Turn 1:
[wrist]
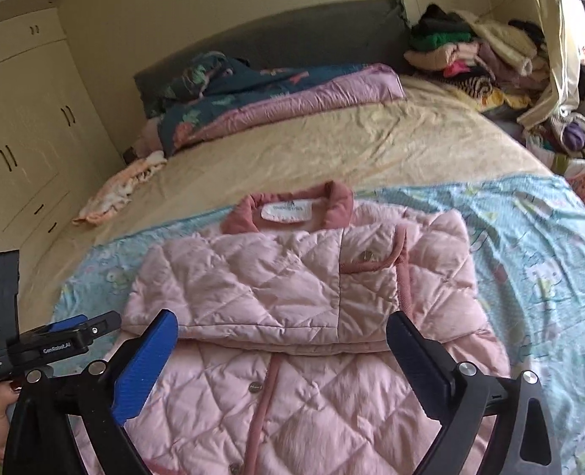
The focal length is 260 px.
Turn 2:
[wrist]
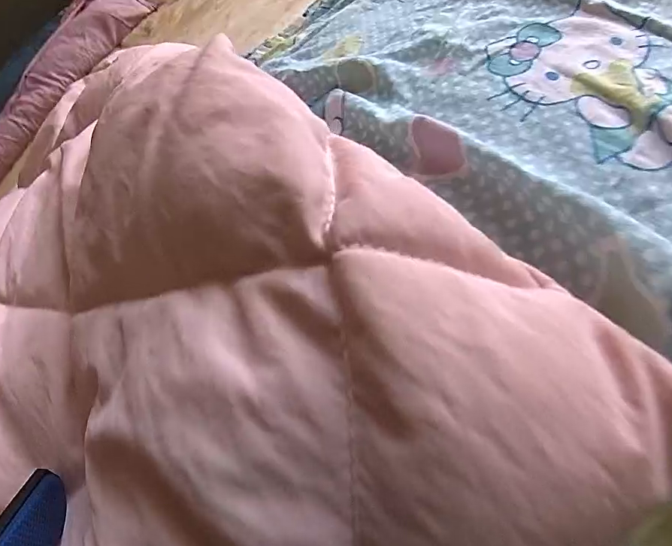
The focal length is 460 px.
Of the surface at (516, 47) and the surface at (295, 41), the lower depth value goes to the surface at (516, 47).
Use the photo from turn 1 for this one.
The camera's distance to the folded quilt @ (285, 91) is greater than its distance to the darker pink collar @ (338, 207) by 62.8 centimeters.
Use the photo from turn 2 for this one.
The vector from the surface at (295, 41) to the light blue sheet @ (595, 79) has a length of 21.8 centimeters.
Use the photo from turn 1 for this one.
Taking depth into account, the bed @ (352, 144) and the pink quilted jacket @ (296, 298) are 54.7 centimeters apart.
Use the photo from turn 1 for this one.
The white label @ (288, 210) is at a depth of 45.7 centimeters.
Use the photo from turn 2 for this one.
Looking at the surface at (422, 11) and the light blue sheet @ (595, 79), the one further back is the surface at (422, 11).
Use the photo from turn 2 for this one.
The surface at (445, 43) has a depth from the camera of 21.3 centimeters.
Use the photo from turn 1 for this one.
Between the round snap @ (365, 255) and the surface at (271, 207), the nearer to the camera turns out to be the round snap @ (365, 255).
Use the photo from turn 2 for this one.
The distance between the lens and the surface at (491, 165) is 14.8 centimeters.
